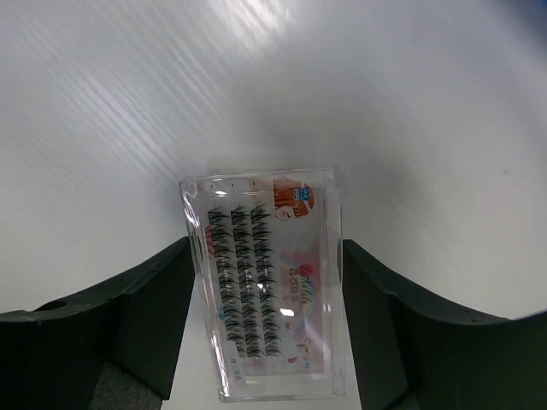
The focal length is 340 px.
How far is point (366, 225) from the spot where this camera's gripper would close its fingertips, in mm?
47

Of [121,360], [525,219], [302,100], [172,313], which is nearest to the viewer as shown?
[121,360]

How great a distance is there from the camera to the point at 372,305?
3.74 inches

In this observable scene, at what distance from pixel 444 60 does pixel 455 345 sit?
0.118 meters

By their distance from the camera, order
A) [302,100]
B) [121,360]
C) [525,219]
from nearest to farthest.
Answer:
[121,360]
[302,100]
[525,219]

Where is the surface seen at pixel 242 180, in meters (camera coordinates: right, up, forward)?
(-0.016, 0.009, 0.136)

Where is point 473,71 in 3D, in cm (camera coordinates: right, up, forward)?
(7.6, 5.2, 13.2)

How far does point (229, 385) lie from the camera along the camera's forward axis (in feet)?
0.536

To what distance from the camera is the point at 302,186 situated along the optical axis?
135mm

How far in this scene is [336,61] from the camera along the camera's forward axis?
0.428 feet

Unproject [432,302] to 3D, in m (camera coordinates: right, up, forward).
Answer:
(0.036, -0.024, 0.079)

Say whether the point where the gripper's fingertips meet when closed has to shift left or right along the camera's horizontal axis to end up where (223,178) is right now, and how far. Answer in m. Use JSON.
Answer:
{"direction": "left", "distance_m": 0.018}

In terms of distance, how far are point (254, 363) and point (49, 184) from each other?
4.95 inches

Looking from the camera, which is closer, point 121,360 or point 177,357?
point 121,360

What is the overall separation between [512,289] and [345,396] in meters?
0.112

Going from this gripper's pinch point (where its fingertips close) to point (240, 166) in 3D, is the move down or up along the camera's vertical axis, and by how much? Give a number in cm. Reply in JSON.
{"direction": "up", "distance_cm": 3.5}

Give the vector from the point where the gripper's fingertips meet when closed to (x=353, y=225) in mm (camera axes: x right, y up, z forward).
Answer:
(40, 8, 9)

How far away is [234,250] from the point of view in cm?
14.3

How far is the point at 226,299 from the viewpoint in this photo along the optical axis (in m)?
0.149

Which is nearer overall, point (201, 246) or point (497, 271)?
point (201, 246)

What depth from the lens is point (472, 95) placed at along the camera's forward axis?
0.135 metres

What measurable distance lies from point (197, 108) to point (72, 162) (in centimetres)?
6.2

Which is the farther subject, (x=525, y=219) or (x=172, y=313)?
(x=525, y=219)

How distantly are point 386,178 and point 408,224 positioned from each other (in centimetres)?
2.6

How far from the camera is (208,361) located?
0.191 meters

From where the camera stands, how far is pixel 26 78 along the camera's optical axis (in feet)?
0.436

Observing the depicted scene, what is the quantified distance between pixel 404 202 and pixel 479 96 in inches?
2.08
